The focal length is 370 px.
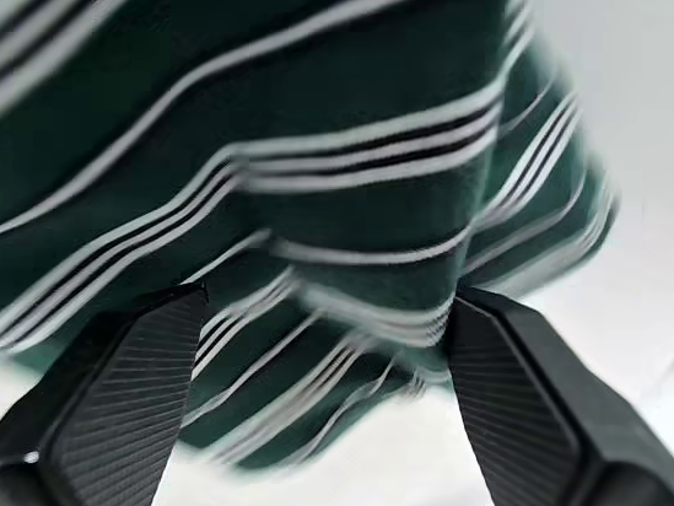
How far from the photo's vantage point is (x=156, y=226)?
85mm

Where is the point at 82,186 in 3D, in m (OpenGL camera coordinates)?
(-0.052, 0.014, -0.076)

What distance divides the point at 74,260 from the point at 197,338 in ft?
0.106

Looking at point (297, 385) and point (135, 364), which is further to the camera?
point (297, 385)

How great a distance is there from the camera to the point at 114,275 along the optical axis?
0.088 meters

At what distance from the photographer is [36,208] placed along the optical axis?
0.246ft

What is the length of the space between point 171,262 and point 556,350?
84 mm

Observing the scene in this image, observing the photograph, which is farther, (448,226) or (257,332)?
(257,332)

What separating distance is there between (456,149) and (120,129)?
0.065 metres

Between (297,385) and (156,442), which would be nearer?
(156,442)

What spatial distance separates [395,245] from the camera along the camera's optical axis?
0.075 metres

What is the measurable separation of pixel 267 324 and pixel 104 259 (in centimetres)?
4.9

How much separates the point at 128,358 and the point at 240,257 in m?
0.040

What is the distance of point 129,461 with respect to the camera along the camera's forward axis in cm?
6.2

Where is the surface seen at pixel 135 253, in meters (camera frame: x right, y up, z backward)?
(-0.048, 0.000, -0.087)

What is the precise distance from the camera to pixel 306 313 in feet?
0.375

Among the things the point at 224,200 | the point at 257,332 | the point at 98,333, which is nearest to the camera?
the point at 98,333

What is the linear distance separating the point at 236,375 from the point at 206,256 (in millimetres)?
49

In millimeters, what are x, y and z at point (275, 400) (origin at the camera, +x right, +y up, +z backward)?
(-22, -53, -131)

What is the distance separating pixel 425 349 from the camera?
0.288 ft

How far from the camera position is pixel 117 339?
0.203ft

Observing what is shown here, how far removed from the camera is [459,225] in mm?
75

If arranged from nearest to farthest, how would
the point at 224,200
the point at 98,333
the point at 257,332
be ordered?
1. the point at 98,333
2. the point at 224,200
3. the point at 257,332
